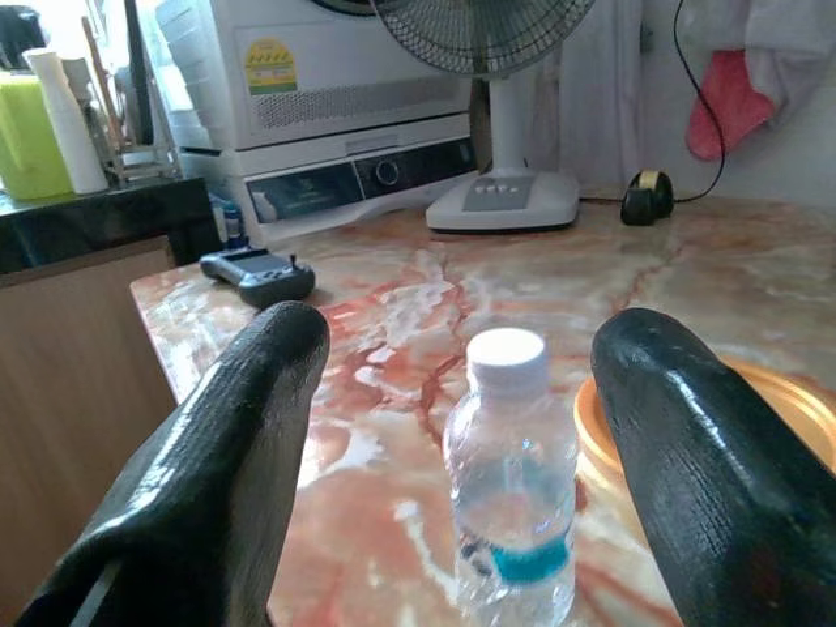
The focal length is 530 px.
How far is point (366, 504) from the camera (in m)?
0.32
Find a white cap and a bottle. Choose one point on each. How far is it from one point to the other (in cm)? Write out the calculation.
White cap: pixel (506, 358), depth ≈ 18.7 cm
Bottle: pixel (510, 436), depth ≈ 19.1 cm
Offset across the image ≈ 2.9 cm
Depth offset = 19.1 − 18.7 = 0.4 cm
Straight-line distance = √(offset across the image² + depth offset²) = √(2.9² + 0.4²) = 2.9 cm
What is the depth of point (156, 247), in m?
1.02
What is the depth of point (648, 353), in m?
0.09
